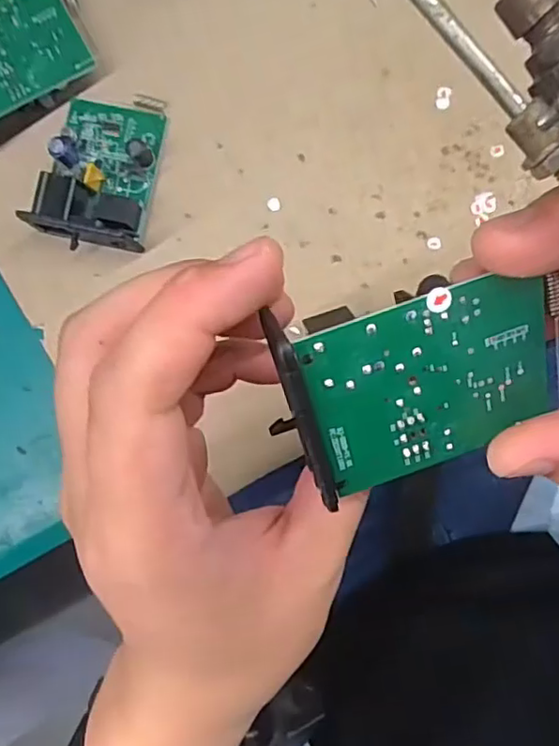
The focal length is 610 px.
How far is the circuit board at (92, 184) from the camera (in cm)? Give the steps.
Opposite edges: (101, 101), (72, 250)
Actual size ≈ 7.1 cm
Apparent size = √((101 - 72)² + (250 - 101)²) = 152 px
Depth = focal length × actual size / apparent size = 610 × 7.1 / 152 = 28.5 cm
